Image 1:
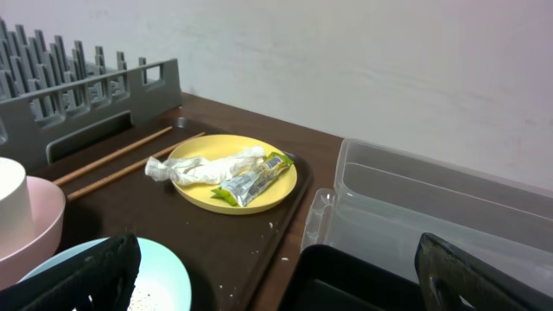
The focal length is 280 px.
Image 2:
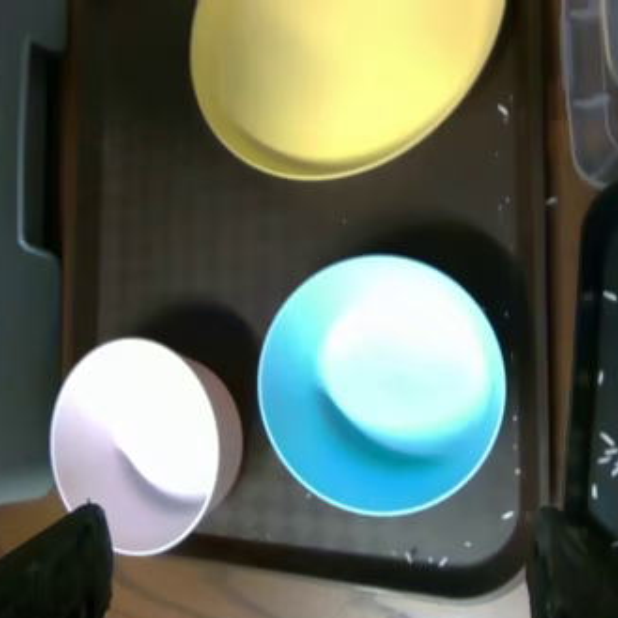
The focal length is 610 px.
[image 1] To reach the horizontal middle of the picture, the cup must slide right.
